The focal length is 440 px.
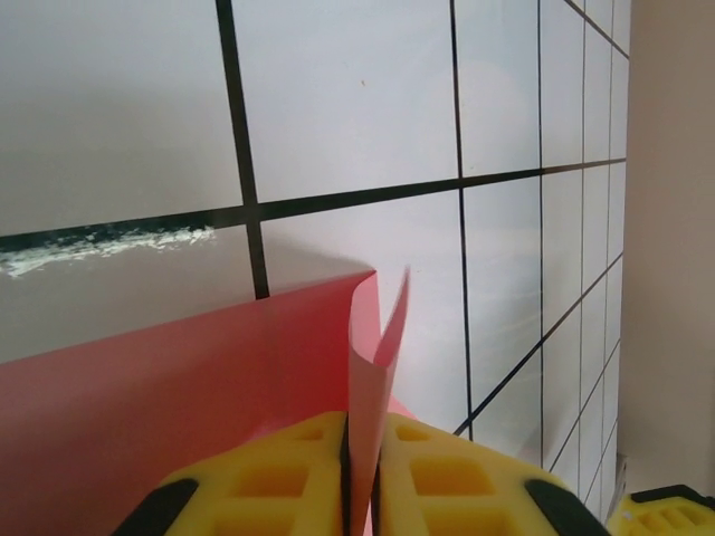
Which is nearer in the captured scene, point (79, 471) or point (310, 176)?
point (79, 471)

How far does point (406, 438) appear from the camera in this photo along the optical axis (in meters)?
0.08

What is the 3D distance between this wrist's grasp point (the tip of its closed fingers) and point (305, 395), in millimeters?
22

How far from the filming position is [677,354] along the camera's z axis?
546mm

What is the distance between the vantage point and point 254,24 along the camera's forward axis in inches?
3.63

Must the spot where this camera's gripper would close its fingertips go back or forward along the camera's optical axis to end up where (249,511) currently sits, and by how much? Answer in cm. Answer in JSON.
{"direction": "back", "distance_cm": 3.7}

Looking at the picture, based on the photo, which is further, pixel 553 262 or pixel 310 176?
pixel 553 262

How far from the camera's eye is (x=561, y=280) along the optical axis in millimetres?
290

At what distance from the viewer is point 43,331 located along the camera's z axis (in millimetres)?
66

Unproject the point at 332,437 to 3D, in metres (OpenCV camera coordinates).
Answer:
(-0.004, 0.029, 0.077)

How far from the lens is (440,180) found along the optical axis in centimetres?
15.7

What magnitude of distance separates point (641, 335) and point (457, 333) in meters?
0.51

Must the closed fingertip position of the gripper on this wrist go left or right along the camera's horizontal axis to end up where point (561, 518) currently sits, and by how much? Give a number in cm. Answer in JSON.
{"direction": "right", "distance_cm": 2.4}

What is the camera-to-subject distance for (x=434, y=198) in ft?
0.51

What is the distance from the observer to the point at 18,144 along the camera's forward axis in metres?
0.06

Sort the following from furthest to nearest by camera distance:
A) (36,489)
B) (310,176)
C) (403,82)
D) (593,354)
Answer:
(593,354), (403,82), (310,176), (36,489)

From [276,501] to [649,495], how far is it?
0.768 feet

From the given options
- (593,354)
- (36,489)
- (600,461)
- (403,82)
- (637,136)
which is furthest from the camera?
(637,136)

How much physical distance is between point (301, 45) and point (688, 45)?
56.4 centimetres

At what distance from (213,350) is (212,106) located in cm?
4.8

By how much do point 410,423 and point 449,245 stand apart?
0.09 meters

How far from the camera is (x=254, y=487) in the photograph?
0.225 ft

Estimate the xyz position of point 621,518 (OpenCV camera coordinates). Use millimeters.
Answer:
(124, 115, 203)

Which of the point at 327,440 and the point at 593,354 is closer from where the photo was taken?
the point at 327,440

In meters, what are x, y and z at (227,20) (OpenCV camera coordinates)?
(-0.026, -0.050, 0.087)

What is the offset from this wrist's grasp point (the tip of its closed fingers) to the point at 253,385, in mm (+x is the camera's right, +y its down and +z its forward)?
(-24, -9, 4)

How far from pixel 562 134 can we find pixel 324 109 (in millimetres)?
217
